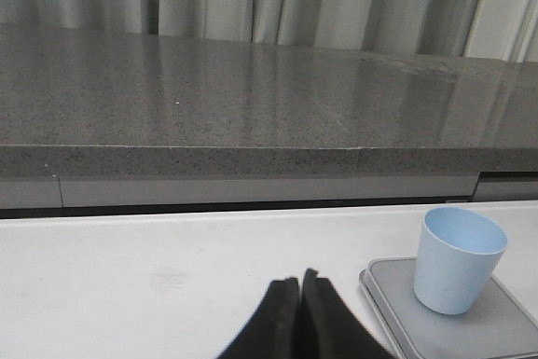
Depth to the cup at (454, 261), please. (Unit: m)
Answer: Approximately 0.396 metres
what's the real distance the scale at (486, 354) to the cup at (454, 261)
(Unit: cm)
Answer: Approximately 8.7 centimetres
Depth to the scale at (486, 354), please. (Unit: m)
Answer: Approximately 0.403 metres
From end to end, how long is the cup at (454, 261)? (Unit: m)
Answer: Approximately 0.102 metres
